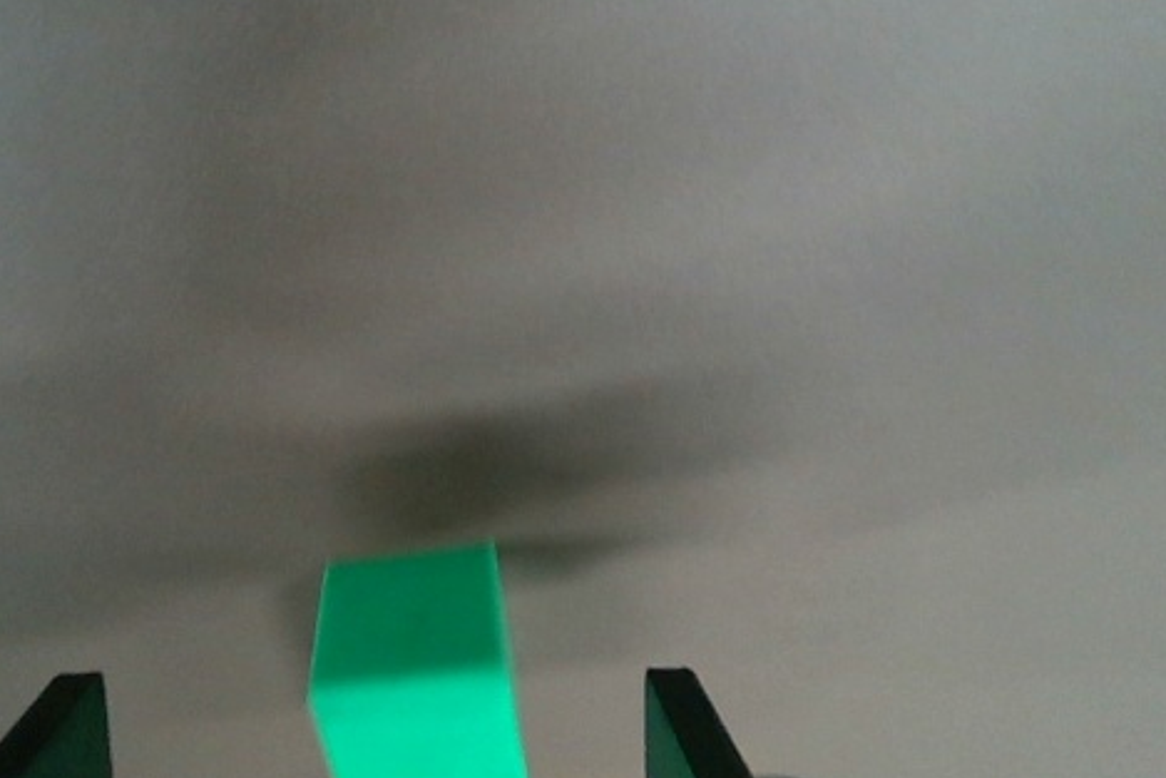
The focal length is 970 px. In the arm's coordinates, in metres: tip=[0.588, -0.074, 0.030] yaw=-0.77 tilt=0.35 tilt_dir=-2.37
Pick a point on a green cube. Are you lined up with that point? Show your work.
Green cube: at (418, 679)
Where the gripper would land: (388, 541)
Gap right in the picture ~ 0.007 m
Gap up in the picture ~ -0.006 m
Picture right, in the arm's axes = (cos(yaw), sin(yaw)) = (cos(-0.77), sin(-0.77)) = (0.718, -0.696)
Picture up, in the arm's axes = (-sin(yaw), cos(yaw)) = (0.696, 0.718)
Move = gap right * picture right + gap up * picture up = 0.007 * (0.718, -0.696) + (-0.006) * (0.696, 0.718) = (0.001, -0.009) m
Goal = tip + move = (0.588, -0.074) + (0.001, -0.009) = (0.589, -0.083) m
Length of the move = sqrt(0.001**2 + (-0.009)**2) = 0.009 m
Lined up (within 0.02 m)? 0.009 < 0.02, so yes
